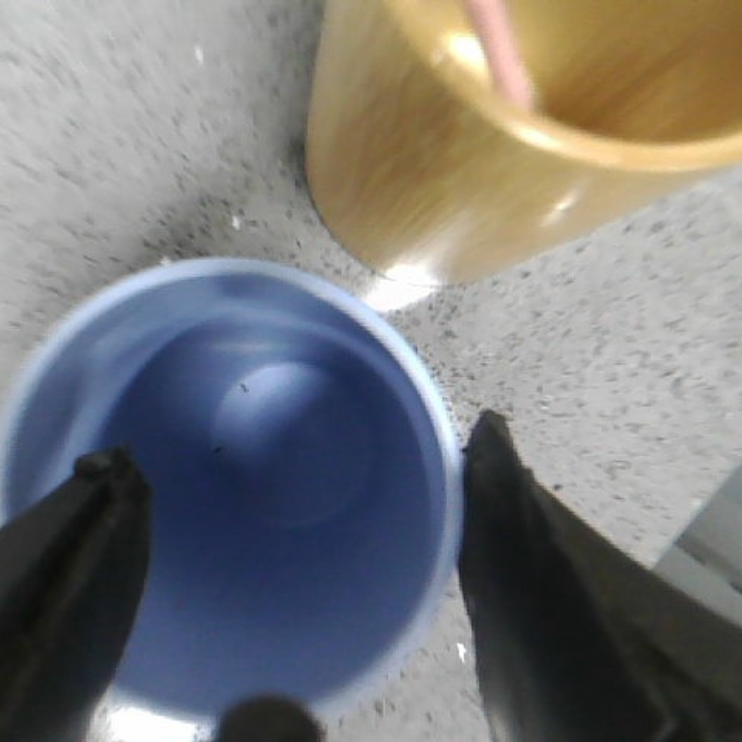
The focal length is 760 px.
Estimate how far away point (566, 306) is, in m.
0.238
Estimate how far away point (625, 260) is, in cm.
24.0
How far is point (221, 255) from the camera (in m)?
0.235
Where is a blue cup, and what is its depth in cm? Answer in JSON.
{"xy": [283, 425], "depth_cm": 21.9}
